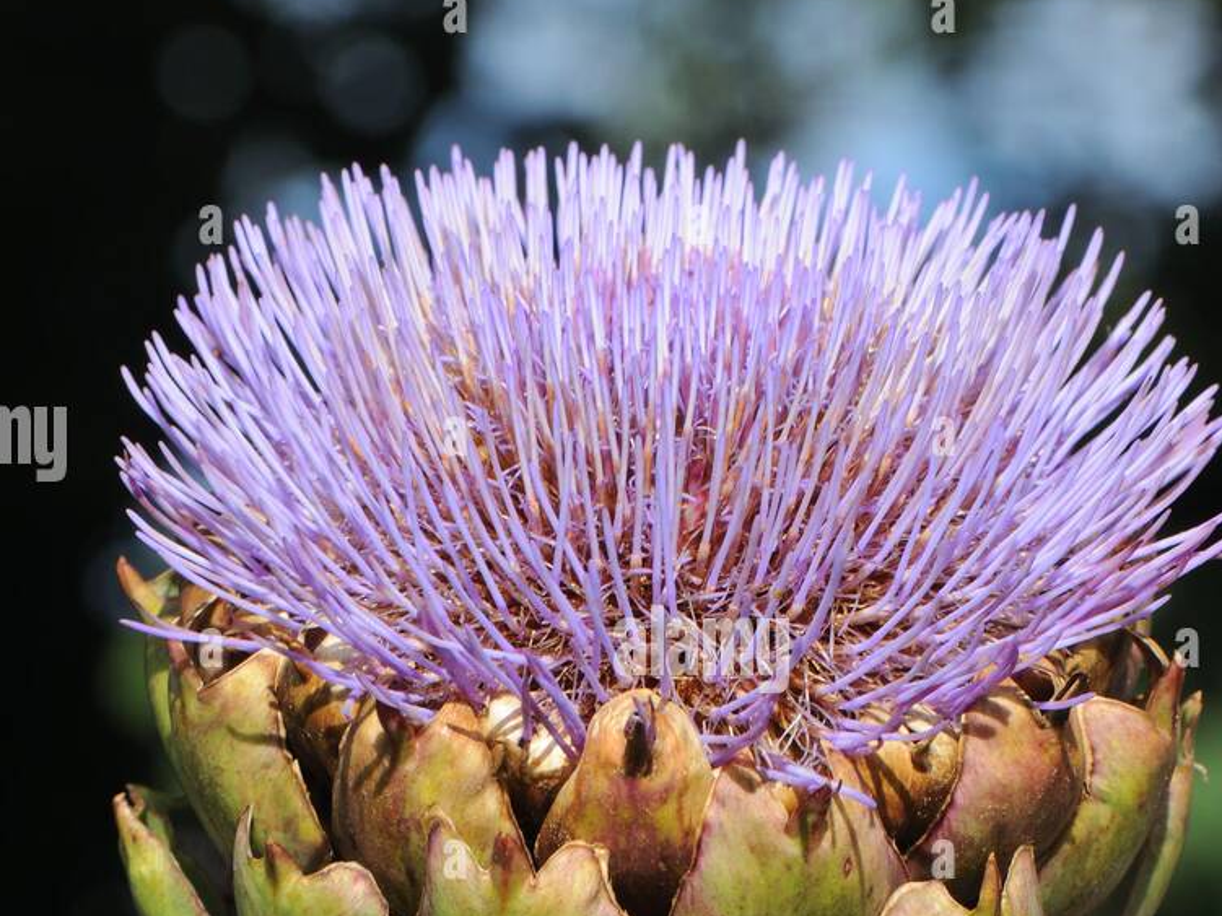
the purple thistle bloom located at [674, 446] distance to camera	17.1 inches
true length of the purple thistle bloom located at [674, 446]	5.3 inches
